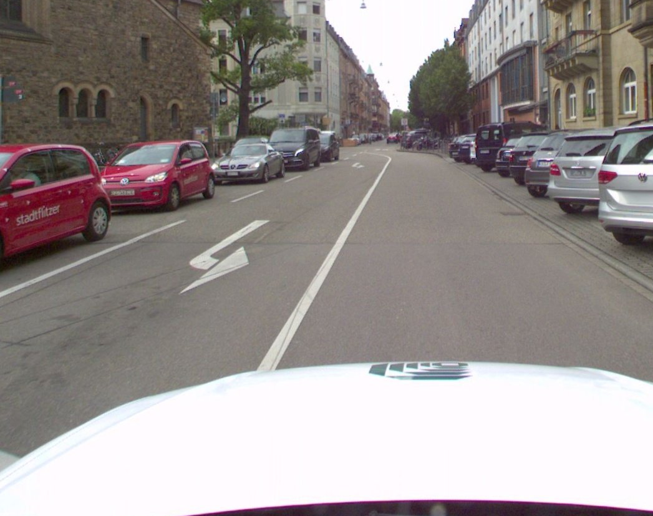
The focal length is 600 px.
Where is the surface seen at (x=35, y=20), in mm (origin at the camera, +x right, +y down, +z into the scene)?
(-13246, -10845, 28361)

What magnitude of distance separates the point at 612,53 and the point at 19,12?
87.9ft

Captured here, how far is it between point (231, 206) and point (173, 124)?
25948mm

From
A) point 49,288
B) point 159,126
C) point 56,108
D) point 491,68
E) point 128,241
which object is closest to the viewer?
point 49,288

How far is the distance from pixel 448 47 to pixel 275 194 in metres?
61.8

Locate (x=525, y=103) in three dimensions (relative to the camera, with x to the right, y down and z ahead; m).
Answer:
(14.36, -10.75, 40.87)

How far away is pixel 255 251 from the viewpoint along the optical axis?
27.5 feet

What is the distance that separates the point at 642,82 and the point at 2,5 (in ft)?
90.5

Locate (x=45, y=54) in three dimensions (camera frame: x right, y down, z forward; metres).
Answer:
(-12.84, -9.38, 28.80)

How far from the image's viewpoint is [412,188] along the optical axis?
17127 mm

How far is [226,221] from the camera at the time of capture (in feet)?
36.8

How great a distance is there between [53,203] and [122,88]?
2614 cm

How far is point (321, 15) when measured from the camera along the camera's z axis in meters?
70.8

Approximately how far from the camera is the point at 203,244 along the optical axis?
904 cm

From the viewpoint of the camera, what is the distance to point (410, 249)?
8.23m

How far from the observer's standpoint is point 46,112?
2926 centimetres

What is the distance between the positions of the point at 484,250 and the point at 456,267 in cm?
111

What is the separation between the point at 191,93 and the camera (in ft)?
124

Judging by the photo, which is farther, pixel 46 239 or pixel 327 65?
pixel 327 65

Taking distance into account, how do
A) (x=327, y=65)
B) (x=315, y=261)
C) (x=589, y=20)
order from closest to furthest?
1. (x=315, y=261)
2. (x=589, y=20)
3. (x=327, y=65)

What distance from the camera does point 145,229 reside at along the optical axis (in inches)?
411

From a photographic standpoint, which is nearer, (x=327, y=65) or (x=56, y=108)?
(x=56, y=108)
